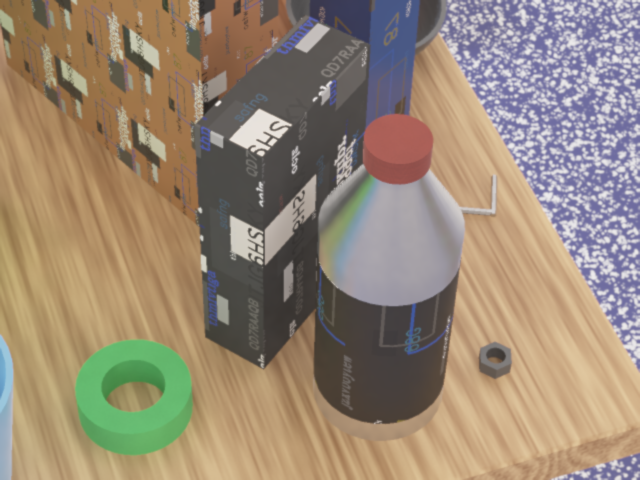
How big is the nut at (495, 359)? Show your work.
Real span ≈ 2.0 cm
Edges: (495, 341), (495, 378)
Apparent span = 378 - 341 = 37 px
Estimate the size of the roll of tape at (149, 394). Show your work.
Real span ≈ 5.7 cm
Edges: (77, 403), (191, 390)
Apparent span = √((191 - 77)² + (403 - 390)²) = 115 px
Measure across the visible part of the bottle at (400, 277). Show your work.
Real span ≈ 6.5 cm
Edges: (316, 274), (457, 280)
Apparent span = √((457 - 316)² + (280 - 274)²) = 141 px
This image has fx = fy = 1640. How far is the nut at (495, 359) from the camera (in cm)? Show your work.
Depth = focal length · real span / apparent span = 1640 · 2.0 / 37 = 88.6 cm
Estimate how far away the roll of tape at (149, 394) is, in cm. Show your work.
Depth = focal length · real span / apparent span = 1640 · 5.7 / 115 = 81.3 cm
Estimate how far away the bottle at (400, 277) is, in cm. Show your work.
Depth = focal length · real span / apparent span = 1640 · 6.5 / 141 = 75.6 cm
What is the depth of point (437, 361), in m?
0.794
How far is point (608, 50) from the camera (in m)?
2.375
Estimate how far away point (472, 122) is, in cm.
97.4
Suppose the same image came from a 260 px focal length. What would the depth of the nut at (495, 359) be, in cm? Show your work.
Depth = focal length · real span / apparent span = 260 · 2.0 / 37 = 14.1 cm
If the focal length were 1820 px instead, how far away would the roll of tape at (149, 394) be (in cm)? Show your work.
Depth = focal length · real span / apparent span = 1820 · 5.7 / 115 = 90.2 cm
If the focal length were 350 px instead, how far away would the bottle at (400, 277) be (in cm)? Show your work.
Depth = focal length · real span / apparent span = 350 · 6.5 / 141 = 16.1 cm
